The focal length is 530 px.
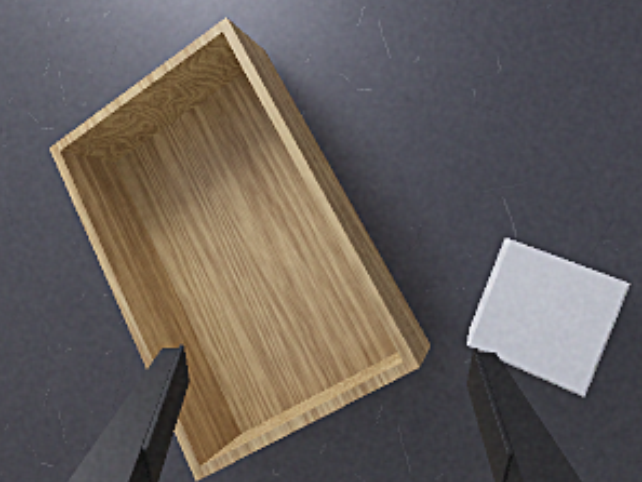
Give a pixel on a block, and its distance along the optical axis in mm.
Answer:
(547, 316), 212 mm

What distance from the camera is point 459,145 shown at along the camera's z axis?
26.7cm

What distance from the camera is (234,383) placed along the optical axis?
30.3cm

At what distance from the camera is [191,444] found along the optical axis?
0.262 meters

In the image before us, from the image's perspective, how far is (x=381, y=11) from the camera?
27.9 centimetres

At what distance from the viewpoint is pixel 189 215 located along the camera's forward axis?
1.022ft

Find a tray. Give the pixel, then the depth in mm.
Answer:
(236, 249), 302 mm

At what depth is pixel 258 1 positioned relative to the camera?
30.0 centimetres

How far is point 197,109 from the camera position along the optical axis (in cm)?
30.9
